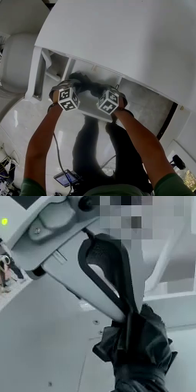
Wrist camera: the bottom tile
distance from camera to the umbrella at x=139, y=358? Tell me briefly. That's 117 mm.
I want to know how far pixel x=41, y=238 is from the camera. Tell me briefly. It's roughly 130 mm from the lens.
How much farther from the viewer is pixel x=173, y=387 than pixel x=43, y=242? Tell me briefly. Approximately 35 mm.
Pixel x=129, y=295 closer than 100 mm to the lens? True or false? False.
